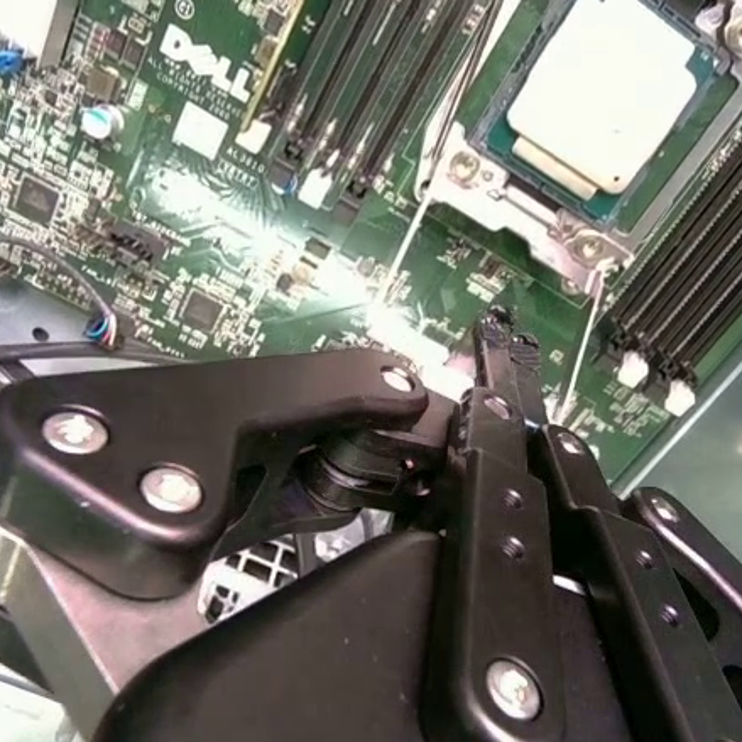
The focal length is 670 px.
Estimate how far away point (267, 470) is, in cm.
9.7
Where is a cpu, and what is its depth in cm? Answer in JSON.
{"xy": [616, 93], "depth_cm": 18.7}
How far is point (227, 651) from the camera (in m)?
0.06
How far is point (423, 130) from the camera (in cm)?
19.7
